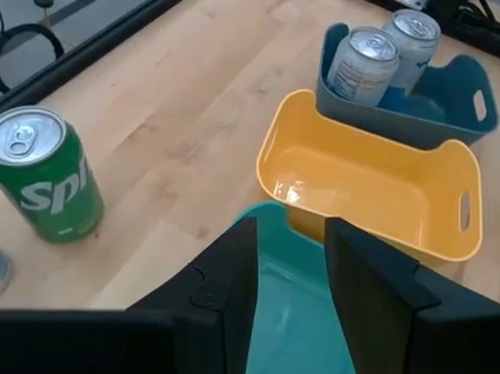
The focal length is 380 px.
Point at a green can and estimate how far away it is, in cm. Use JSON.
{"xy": [35, 162], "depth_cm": 26.1}
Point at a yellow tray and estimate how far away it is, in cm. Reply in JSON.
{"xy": [339, 172], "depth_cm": 44.9}
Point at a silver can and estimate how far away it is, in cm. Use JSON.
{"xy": [412, 26], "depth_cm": 42.8}
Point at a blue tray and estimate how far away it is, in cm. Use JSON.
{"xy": [399, 120], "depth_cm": 41.3}
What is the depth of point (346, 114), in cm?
42.6
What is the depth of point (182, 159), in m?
0.430
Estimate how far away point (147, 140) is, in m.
0.437
